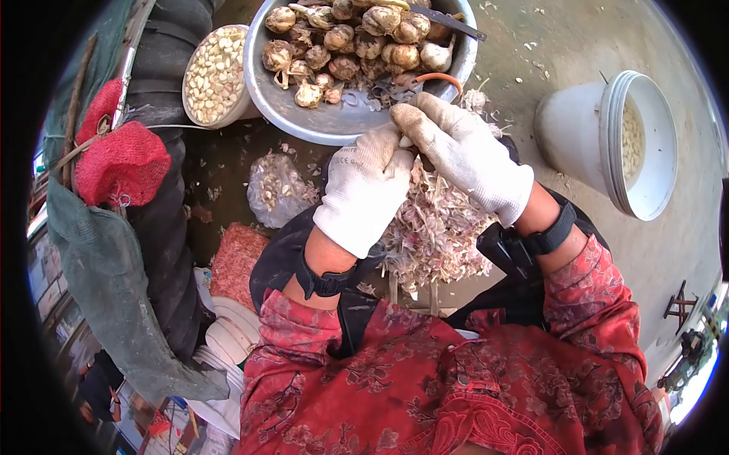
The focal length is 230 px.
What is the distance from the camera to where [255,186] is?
66.9 cm

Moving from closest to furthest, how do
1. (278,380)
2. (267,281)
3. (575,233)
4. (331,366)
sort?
(575,233) → (278,380) → (331,366) → (267,281)

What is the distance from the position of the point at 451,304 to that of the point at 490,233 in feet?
2.31

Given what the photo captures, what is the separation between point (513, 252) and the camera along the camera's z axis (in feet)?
0.67

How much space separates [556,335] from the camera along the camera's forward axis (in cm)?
20.6

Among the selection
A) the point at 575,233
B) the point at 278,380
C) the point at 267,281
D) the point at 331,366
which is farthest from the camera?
the point at 267,281

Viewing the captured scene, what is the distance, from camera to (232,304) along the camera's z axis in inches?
23.67

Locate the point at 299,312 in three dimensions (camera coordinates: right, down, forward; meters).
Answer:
(-0.090, 0.089, 0.233)

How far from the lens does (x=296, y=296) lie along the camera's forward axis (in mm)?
232

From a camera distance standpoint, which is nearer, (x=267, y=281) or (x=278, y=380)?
(x=278, y=380)

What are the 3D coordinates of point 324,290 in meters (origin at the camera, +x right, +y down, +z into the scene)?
(-0.059, 0.060, 0.225)

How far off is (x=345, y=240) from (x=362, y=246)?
0.02 meters

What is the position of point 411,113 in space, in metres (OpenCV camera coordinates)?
(0.023, -0.095, 0.170)

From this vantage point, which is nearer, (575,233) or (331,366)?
(575,233)

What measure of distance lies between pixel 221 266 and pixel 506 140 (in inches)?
37.13

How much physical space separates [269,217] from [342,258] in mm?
577

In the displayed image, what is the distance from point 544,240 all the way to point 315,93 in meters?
0.34

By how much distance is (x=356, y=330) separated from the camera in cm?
34.6

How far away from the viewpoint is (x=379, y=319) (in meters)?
0.38

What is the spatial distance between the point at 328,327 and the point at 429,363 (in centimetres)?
12.3

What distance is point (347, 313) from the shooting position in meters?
0.35

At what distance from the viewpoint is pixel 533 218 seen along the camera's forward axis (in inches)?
6.71
